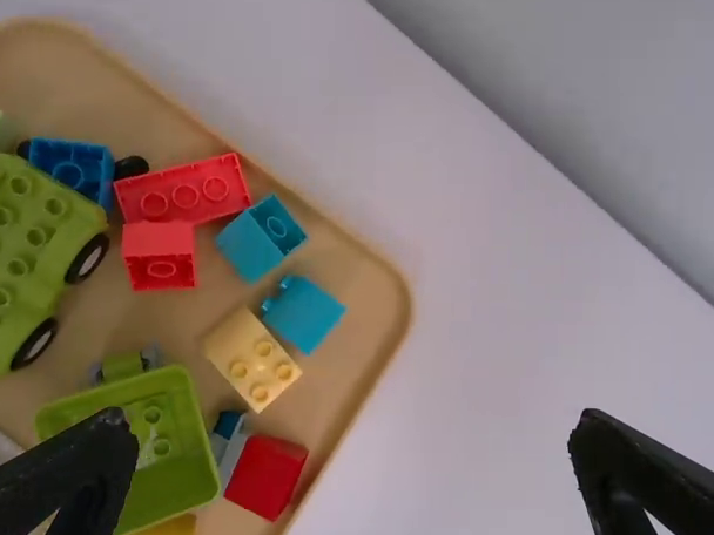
Tell me the sideways distance I'd have to cover to line up with the long red block at (184, 192).
A) 0.09m to the left
B) 0.09m to the right
A
In image space from the wrist cam, does the gripper go up or down toward the green tub at (180, 464)?
A) down
B) up
A
Distance from the end of the fingers to the pale yellow block at (254, 358), please.
A) 0.15m
B) 0.11m
C) 0.22m
A
what's the side-to-side gap from the fingers to the short red block at (157, 252)
A) 0.09m to the left
B) 0.09m to the right
A
What's the horizontal offset of the green tub at (180, 464) from the tool tip in this view?
A) 0.08m to the right
B) 0.08m to the left
B
Forward gap along the tool axis between gripper tips and the short red block at (157, 252)?
A) 0.03m
B) 0.12m
C) 0.27m
D) 0.06m
B
